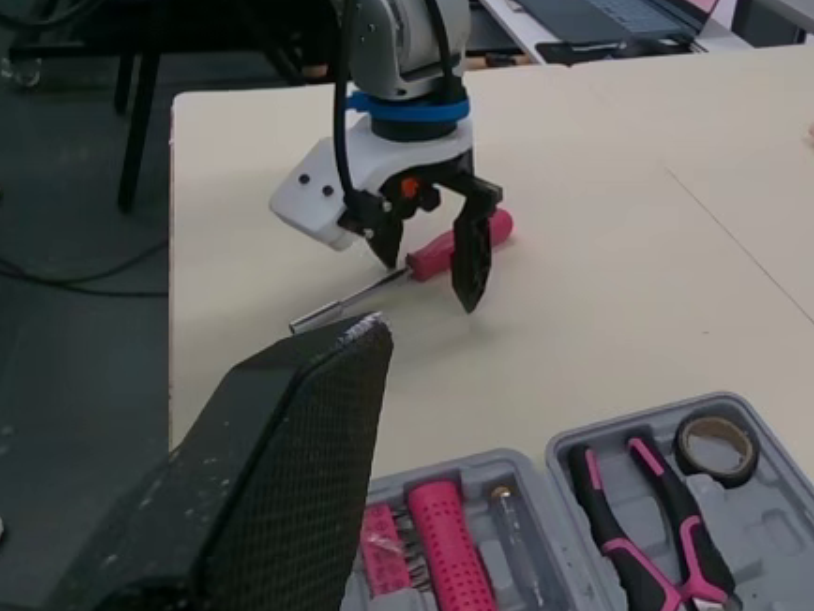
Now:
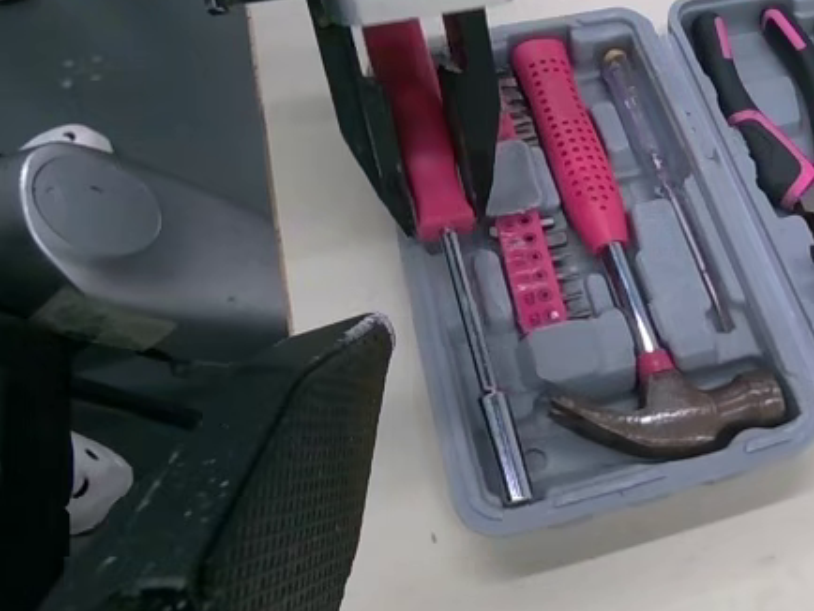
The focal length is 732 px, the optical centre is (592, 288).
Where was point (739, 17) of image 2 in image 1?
[608, 444]
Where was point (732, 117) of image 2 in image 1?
[604, 546]
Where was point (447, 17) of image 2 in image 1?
hidden
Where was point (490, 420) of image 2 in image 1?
out of view
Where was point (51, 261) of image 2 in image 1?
out of view
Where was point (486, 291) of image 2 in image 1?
out of view
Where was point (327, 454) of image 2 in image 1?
on the gripper
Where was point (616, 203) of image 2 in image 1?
out of view
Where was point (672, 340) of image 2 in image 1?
out of view
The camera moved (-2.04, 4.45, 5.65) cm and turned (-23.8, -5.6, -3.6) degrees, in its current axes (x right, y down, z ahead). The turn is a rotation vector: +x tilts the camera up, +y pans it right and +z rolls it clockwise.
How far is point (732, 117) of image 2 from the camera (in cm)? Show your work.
Same point in image 1: (604, 546)
Lens distortion: small
Without the rotation = (604, 546) rotated by (23.8, 5.6, 3.6) degrees = (668, 235)
Parallax in y = 235 − 117 = 118 px
Pixels from centre = 235 − 288 = -53 px
Depth = (focal length × move down − pixels from centre × move ahead) / parallax = (732 × 4.45 − (-53) × 5.65) / 118 = (3257.4 − (-299.45)) / 118 = 3556.85 / 118 = 30.1 cm
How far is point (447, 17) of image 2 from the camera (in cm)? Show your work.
Same point in image 1: hidden, so can't triangulate
Depth ≈ 21.2 cm
